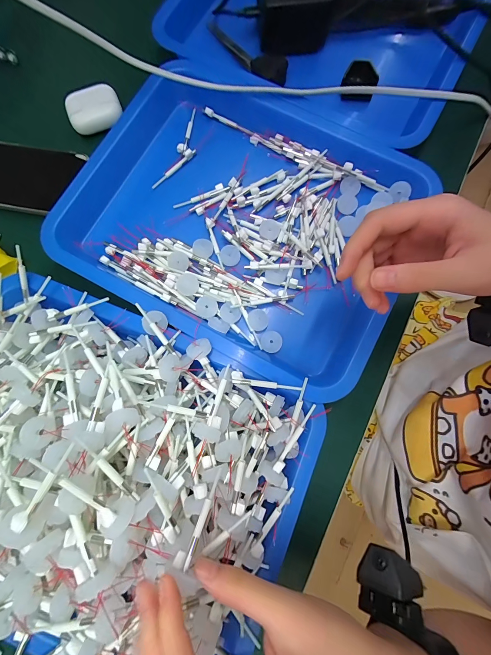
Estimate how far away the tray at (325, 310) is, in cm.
29.0
